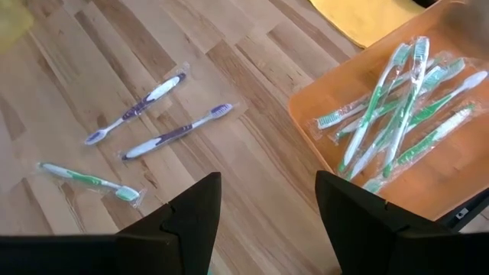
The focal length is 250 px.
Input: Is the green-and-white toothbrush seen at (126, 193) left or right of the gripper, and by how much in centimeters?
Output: left 19.0
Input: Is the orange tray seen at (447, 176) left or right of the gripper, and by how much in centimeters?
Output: right 23.1
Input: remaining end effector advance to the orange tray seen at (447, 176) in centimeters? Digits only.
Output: 16.8
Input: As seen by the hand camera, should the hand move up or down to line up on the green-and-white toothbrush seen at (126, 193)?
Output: down
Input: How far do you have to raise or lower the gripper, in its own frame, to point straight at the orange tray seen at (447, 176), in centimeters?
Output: down 9.4
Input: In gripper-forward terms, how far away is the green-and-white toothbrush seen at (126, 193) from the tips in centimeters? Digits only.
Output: 21.2
